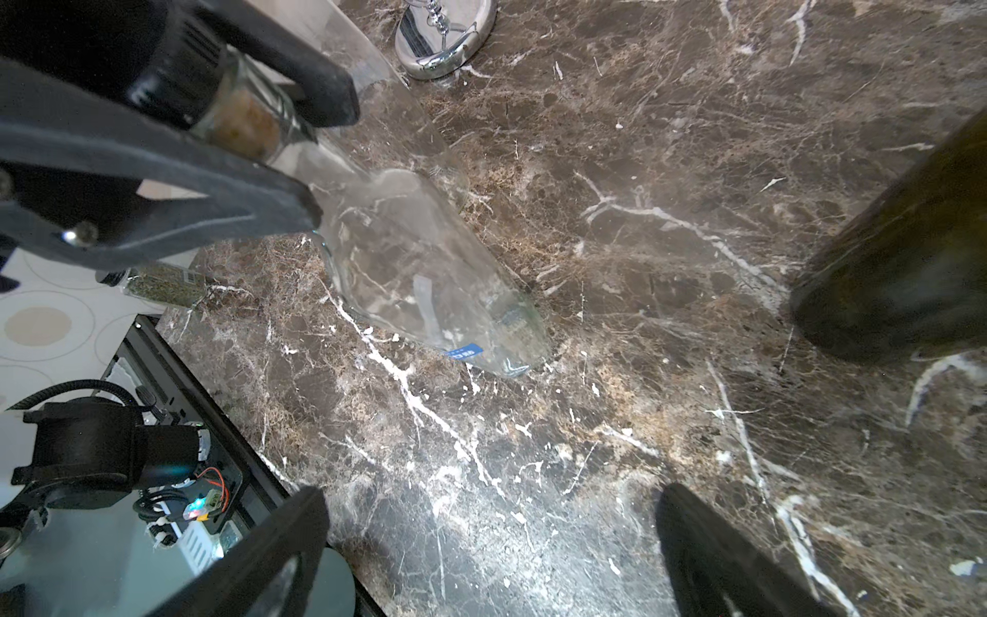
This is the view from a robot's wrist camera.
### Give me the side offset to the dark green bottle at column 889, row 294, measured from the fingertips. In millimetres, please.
Right by 182 mm.

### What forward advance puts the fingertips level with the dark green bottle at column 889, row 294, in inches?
Approximately 3.3 in.

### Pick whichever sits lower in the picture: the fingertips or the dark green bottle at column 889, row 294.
The fingertips.

